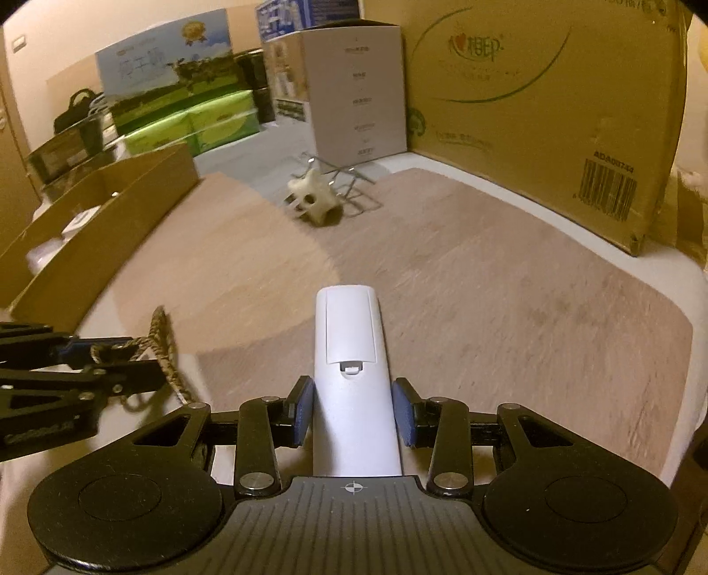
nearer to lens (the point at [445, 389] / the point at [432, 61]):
The point at [445, 389].
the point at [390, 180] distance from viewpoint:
14 inches.
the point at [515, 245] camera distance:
10 inches.
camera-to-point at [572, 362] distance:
6 inches.
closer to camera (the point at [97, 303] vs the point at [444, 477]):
The point at [444, 477].
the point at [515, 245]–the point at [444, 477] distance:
9 inches.
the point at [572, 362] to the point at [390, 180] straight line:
11 inches.
